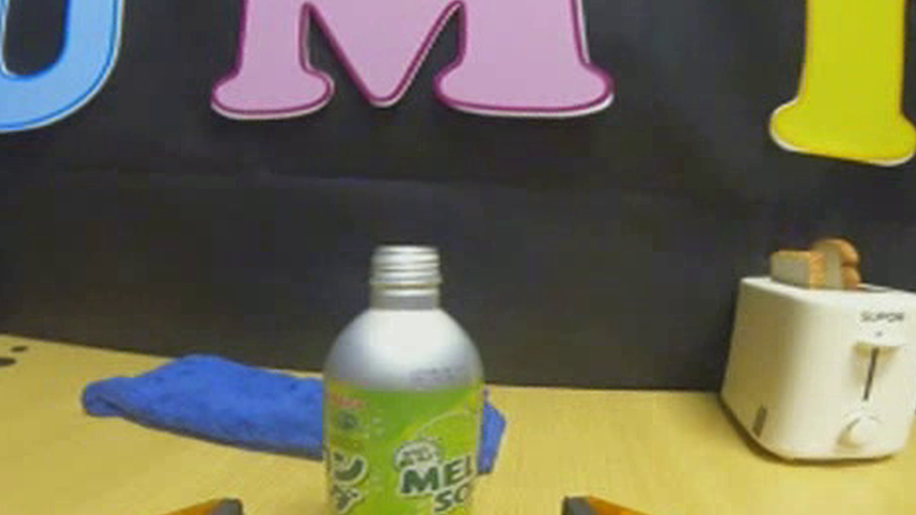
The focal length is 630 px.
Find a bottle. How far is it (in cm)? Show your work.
Position in the image: (405, 388)
Edge pixels: (325, 421), (482, 421)
Size in pixels = 482 - 325 = 157 px
Real size: about 6.3 cm
Depth = focal length * real size / size in pixels = 630 * 6.3 / 157 = 25.3 cm
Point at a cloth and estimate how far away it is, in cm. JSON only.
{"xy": [205, 398], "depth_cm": 49.7}
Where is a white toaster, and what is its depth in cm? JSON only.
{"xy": [834, 343], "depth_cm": 37.2}
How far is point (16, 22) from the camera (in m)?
0.558
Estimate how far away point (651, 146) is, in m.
0.521
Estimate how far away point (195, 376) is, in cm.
55.7
